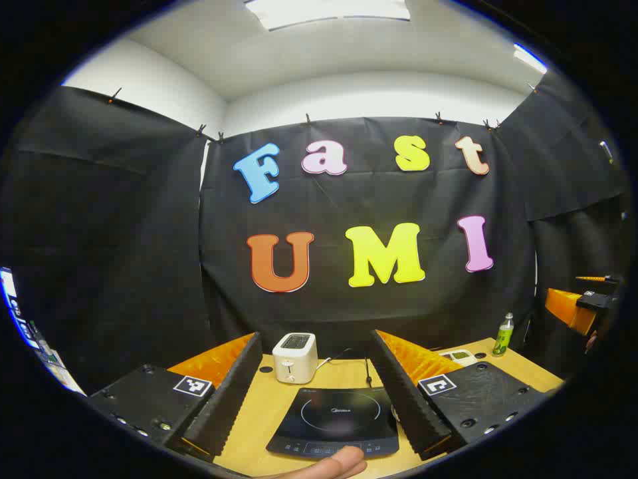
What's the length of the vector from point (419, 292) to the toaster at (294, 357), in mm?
My estimate is 628 mm.
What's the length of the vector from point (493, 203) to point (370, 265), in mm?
My estimate is 814 mm.
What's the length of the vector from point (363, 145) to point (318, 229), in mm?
My estimate is 602 mm.
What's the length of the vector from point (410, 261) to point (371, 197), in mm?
My estimate is 397 mm.
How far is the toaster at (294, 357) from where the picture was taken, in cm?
Looks like 57.1 cm.
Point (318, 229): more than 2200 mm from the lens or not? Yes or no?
no
